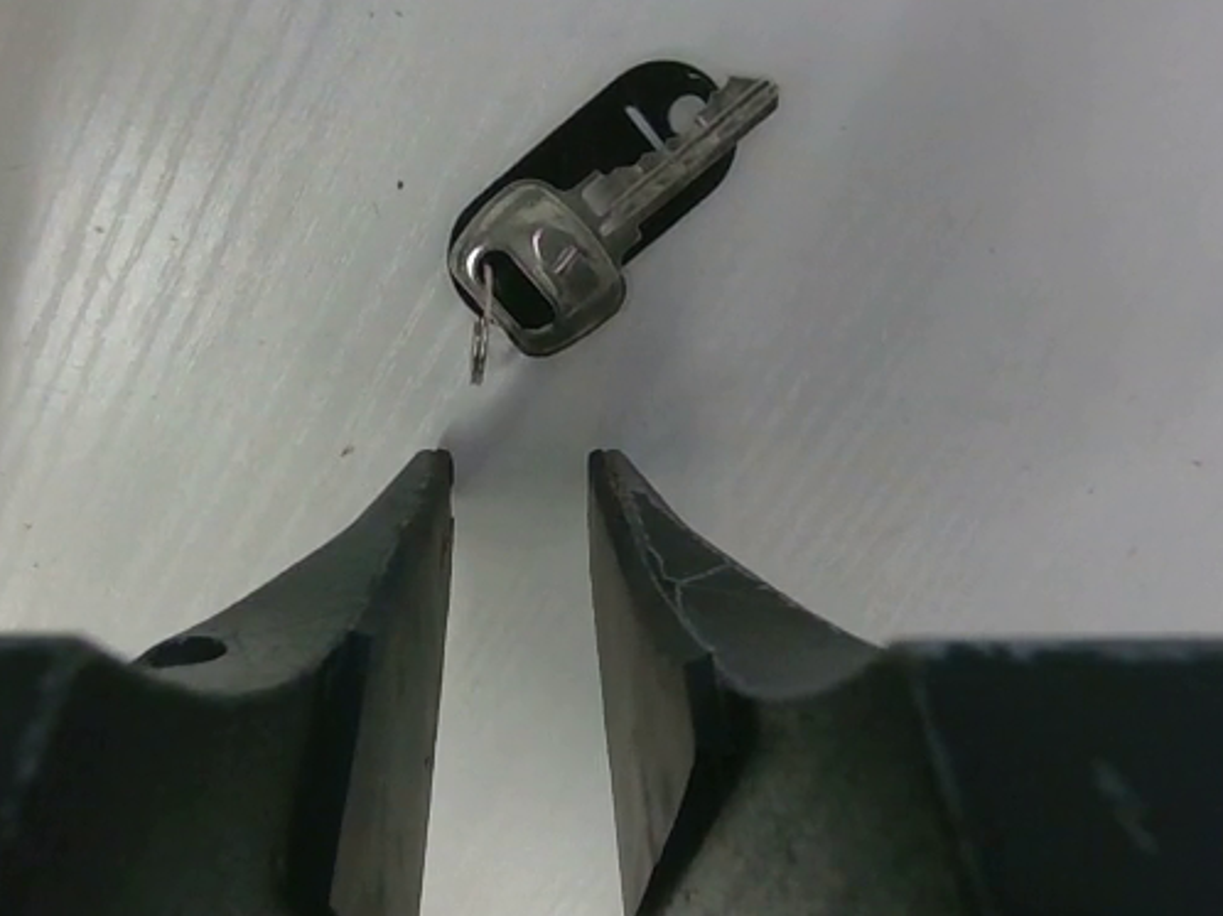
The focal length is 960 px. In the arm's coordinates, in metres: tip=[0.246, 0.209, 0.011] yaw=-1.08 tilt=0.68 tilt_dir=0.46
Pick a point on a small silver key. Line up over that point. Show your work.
Small silver key: pixel (563, 239)
Where the gripper would land: (521, 463)
Offset right in the picture ≈ 0.007 m
Offset up in the picture ≈ 0.036 m
Picture right, in the arm's axes = (cos(yaw), sin(yaw)) = (cos(-1.08), sin(-1.08)) = (0.471, -0.882)
Picture up, in the arm's axes = (-sin(yaw), cos(yaw)) = (0.882, 0.471)
Move = offset right × picture right + offset up × picture up = 0.007 × (0.471, -0.882) + 0.036 × (0.882, 0.471) = (0.035, 0.011) m
Target = tip + move = (0.246, 0.209) + (0.035, 0.011) = (0.281, 0.220) m
Distance to move = √(0.035² + 0.011²) = 0.037 m
Lined up before the move (within 0.02 m)? 0.037 ≥ 0.02, so no
